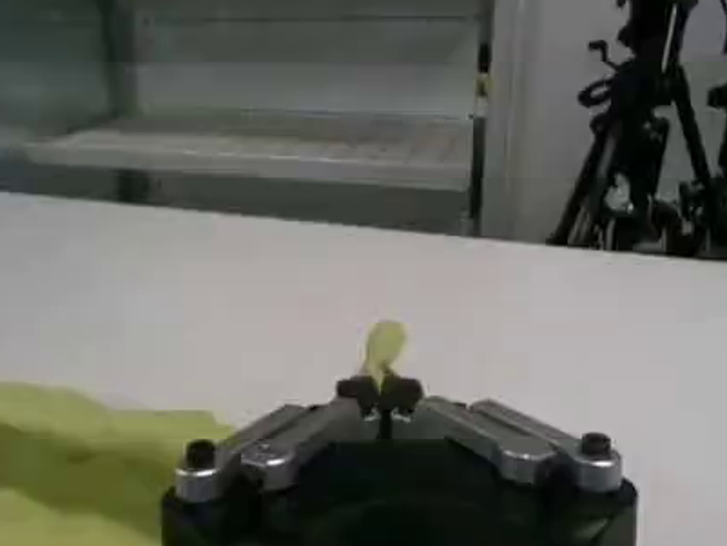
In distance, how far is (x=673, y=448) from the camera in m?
0.29

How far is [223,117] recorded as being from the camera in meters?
1.37

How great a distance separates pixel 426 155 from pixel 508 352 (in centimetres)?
75.1

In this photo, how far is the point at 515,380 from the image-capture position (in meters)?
0.34

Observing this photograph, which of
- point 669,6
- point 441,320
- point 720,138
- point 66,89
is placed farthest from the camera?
point 66,89

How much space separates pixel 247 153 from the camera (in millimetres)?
1080

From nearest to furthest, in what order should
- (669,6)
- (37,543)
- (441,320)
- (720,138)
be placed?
1. (37,543)
2. (441,320)
3. (669,6)
4. (720,138)

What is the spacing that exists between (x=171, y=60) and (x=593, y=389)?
1372 mm

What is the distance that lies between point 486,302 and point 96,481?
10.74 inches

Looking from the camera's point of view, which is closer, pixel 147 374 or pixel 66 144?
pixel 147 374

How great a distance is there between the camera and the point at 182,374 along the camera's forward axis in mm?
349

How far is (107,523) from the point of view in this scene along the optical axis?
24.5 centimetres

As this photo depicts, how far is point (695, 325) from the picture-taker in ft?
1.27

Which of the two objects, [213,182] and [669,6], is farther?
[213,182]

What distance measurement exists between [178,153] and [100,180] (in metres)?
0.48

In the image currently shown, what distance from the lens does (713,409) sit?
0.31 metres

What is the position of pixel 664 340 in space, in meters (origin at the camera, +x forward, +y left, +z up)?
(0.373, -0.187, -0.042)

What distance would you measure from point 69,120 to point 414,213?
0.80 meters

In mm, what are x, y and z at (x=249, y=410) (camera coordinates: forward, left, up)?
(317, 60, -72)

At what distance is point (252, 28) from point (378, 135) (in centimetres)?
41.7

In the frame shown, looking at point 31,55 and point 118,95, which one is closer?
point 31,55

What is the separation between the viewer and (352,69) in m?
1.30

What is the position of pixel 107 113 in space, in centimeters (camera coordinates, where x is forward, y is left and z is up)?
(145.4, 62.5, 39.0)
